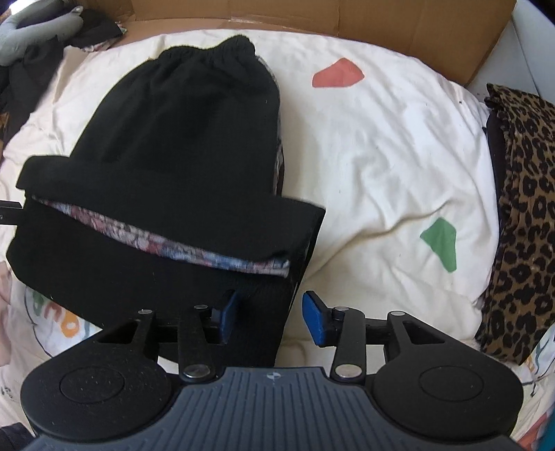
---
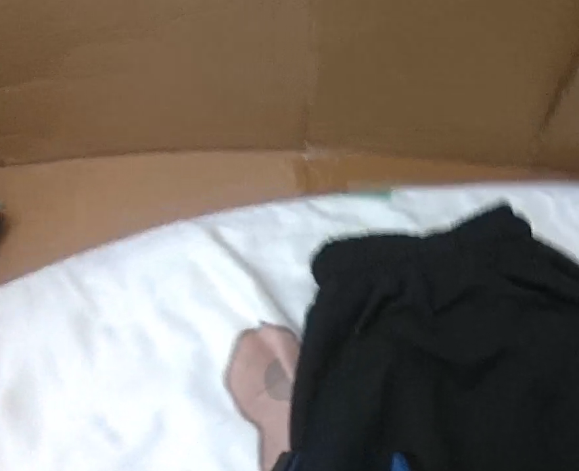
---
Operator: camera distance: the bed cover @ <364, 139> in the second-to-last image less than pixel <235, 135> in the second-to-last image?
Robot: no
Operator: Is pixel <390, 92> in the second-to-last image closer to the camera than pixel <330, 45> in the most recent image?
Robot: yes
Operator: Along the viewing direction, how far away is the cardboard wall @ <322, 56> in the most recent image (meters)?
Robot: 0.358 m
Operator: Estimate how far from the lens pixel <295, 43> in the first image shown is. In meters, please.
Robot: 0.294 m
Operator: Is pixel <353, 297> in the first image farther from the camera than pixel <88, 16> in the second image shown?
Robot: no
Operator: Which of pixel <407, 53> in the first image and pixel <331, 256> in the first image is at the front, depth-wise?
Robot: pixel <331, 256> in the first image
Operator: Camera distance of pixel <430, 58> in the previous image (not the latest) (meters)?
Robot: 0.255 m
